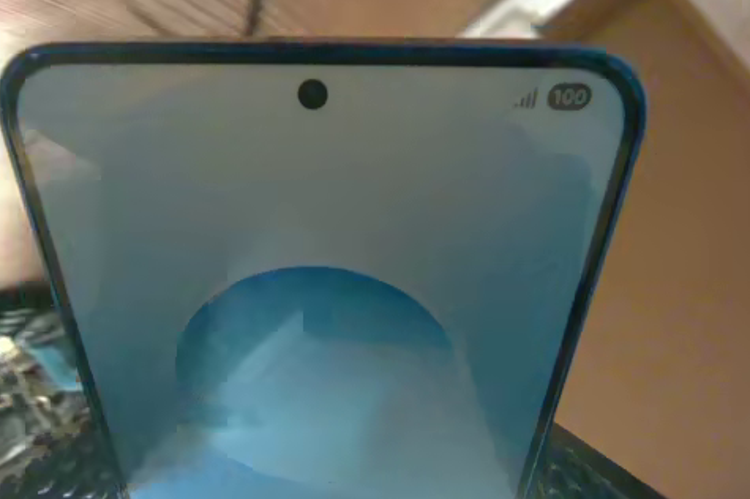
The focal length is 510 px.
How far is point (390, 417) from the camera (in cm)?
8.4
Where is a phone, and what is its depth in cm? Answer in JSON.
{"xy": [322, 209], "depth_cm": 6.7}
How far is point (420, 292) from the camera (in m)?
0.072
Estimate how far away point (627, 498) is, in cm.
6.5
